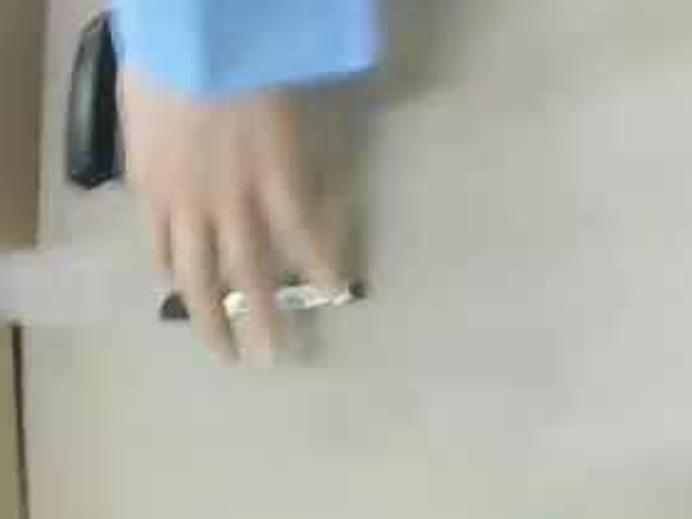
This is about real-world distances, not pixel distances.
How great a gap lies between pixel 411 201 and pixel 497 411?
10.4 cm

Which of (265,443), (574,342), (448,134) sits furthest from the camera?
(265,443)

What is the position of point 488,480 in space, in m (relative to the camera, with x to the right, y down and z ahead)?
(0.063, 0.095, 0.378)

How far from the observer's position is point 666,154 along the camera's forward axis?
0.339 metres

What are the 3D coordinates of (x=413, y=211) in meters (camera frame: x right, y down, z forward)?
(0.032, -0.022, 0.410)

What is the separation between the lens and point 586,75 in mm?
361

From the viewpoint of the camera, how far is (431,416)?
0.399 m

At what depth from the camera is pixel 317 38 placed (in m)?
0.355

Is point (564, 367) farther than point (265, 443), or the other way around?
point (265, 443)

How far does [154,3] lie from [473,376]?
0.207 m

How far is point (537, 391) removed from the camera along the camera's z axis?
0.367 m

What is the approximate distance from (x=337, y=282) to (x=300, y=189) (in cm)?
5.0

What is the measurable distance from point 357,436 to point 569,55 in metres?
0.202

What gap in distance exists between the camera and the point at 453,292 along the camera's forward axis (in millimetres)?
396

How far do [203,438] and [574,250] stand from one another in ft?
0.787

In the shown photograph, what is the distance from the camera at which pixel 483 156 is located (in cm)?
38.9

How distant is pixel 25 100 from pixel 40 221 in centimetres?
8.8

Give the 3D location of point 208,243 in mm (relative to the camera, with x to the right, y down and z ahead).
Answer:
(-65, -8, 419)

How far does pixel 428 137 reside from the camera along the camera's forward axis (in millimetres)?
408

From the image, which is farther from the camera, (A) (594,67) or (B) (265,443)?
(B) (265,443)

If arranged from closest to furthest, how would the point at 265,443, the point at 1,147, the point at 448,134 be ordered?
the point at 448,134 < the point at 265,443 < the point at 1,147

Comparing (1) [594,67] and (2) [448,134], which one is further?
(2) [448,134]

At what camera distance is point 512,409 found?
37.3 cm
